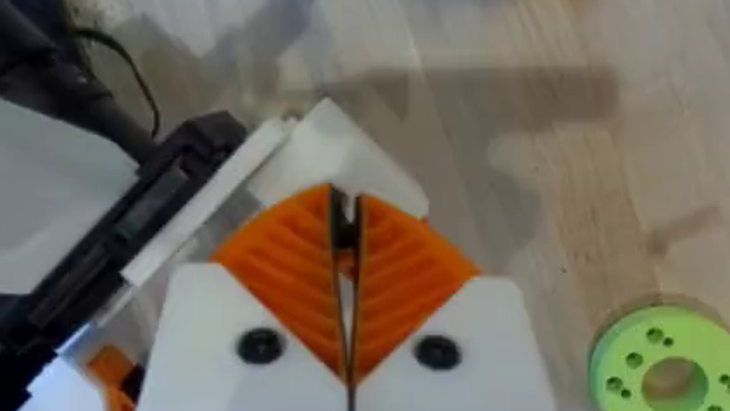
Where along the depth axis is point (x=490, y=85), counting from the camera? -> 38.0 centimetres
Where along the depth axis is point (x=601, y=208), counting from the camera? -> 39.1 centimetres
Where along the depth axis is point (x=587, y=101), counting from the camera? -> 37.9 centimetres
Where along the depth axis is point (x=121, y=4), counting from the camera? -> 38.1 centimetres
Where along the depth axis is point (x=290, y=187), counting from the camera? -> 20.3 centimetres
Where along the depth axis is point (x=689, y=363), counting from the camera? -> 40.3 centimetres
